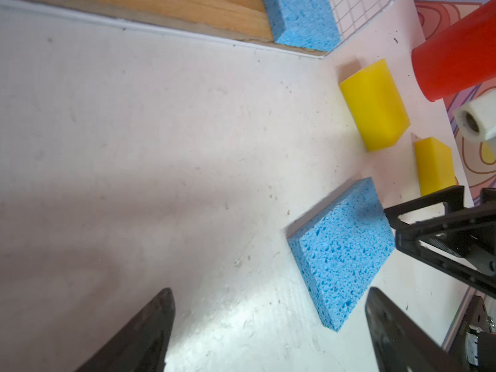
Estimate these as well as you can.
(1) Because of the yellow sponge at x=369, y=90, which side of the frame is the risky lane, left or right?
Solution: Right.
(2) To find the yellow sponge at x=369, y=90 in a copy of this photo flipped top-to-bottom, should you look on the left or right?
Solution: Right.
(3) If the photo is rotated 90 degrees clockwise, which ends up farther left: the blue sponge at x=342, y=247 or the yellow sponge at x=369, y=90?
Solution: The blue sponge.
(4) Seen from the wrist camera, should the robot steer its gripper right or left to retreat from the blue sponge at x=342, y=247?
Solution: Left.
